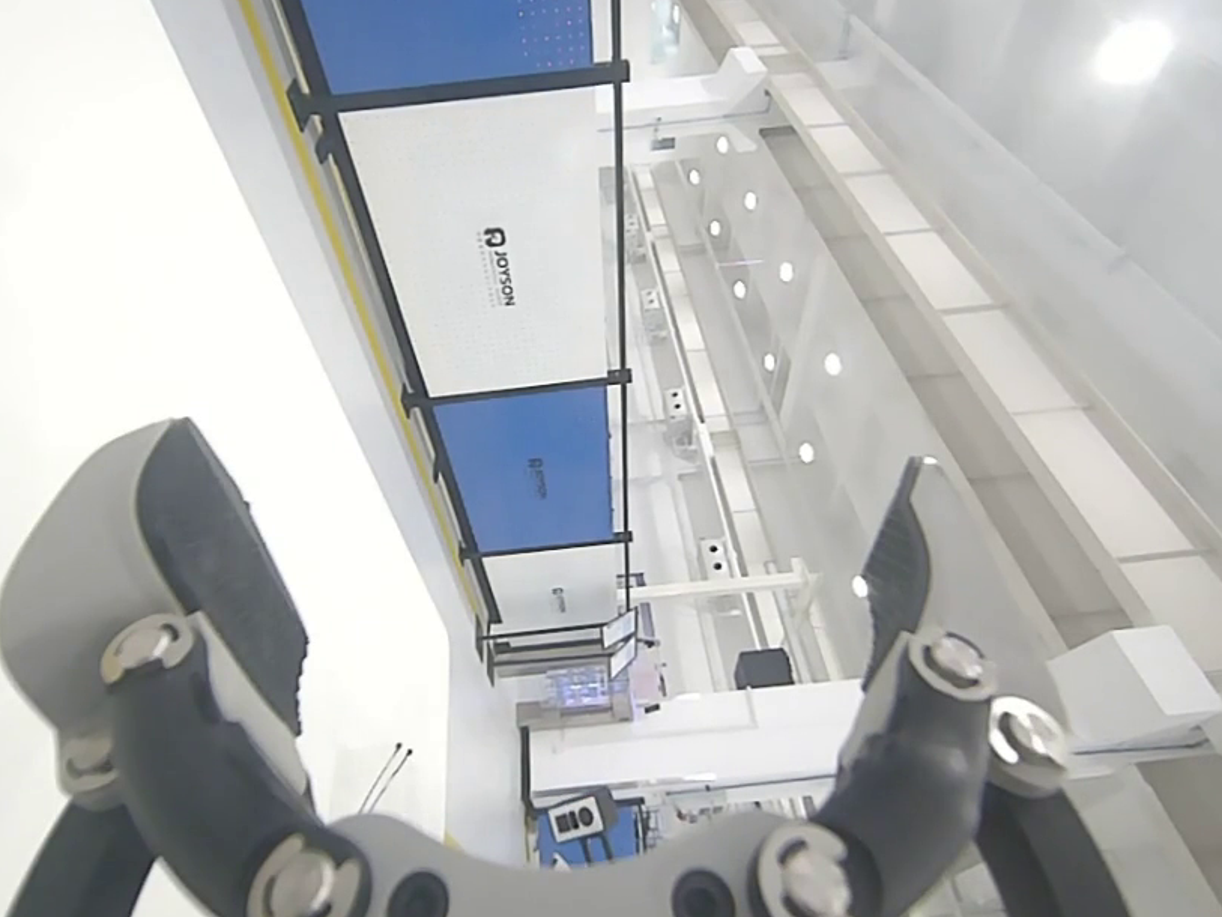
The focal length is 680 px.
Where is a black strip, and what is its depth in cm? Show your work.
Position in the image: (595, 74)
Edge pixels: (311, 106), (629, 70)
Span in pixels = sqrt((629 - 311)^2 + (106 - 70)^2) = 320 px
Real span: about 100.4 cm
Distance from the camera = focal length * real span / span in pixels = 680 * 100.4 / 320 = 213.3 cm
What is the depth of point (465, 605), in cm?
362.4
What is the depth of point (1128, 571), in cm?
288.8
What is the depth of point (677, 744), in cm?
447.7
